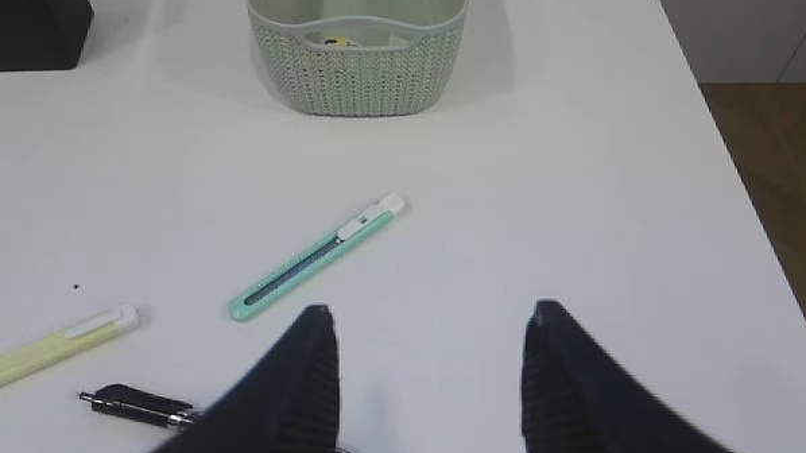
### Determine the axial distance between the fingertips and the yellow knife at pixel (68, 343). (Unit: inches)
The along-axis distance from the fingertips to the yellow knife at pixel (68, 343) works out to 7.8 in.

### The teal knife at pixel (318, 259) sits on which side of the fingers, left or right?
The side of the gripper that the teal knife at pixel (318, 259) is on is the left.

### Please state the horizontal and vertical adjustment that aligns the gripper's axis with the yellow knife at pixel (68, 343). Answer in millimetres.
In the gripper frame, pointing the fingers straight at the yellow knife at pixel (68, 343) calls for a shift of 191 mm to the left and 154 mm down.

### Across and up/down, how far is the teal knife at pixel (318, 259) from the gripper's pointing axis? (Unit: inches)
In the gripper frame, pointing the fingers straight at the teal knife at pixel (318, 259) calls for a shift of 2.4 in to the left and 5.4 in down.

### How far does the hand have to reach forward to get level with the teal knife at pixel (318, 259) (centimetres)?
The along-axis distance from the fingertips to the teal knife at pixel (318, 259) works out to 25.1 cm.

